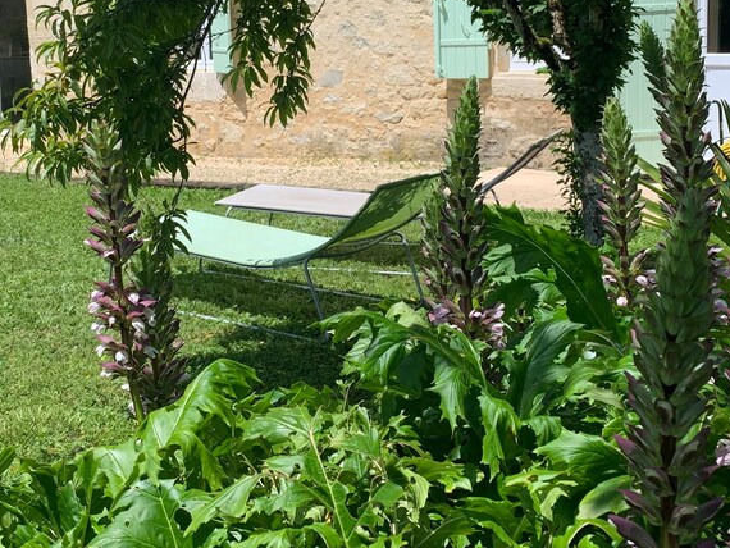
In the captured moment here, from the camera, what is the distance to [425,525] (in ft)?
5.21

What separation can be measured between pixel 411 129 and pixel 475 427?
724 centimetres

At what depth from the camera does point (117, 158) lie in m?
2.76

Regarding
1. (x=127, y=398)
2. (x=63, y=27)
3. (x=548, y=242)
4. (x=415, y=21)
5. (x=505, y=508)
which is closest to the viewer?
(x=505, y=508)

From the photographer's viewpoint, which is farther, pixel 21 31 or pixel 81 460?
pixel 21 31

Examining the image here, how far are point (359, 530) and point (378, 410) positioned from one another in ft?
1.27

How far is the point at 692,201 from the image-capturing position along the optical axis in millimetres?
1048

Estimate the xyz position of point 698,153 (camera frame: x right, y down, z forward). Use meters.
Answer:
(0.57, -0.21, 1.78)

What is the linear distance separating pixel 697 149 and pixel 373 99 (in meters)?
7.41

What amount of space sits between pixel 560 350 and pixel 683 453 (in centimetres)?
68

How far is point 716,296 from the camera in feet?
5.27

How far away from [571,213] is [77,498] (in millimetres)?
3813

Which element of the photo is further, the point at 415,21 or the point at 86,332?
the point at 415,21

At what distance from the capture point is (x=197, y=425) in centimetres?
184

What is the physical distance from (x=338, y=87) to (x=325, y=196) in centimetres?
353

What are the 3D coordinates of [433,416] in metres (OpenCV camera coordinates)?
(0.12, 0.25, 1.88)

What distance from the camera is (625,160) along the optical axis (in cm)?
238

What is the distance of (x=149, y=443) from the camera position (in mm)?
1815

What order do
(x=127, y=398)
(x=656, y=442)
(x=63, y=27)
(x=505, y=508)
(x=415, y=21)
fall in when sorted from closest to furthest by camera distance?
(x=656, y=442)
(x=505, y=508)
(x=63, y=27)
(x=127, y=398)
(x=415, y=21)

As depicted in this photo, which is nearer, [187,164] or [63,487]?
[63,487]

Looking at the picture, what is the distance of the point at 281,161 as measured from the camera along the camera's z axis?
32.6 feet

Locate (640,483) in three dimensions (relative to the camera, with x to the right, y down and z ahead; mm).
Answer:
(292, 220, 1140)

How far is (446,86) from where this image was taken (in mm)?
8590
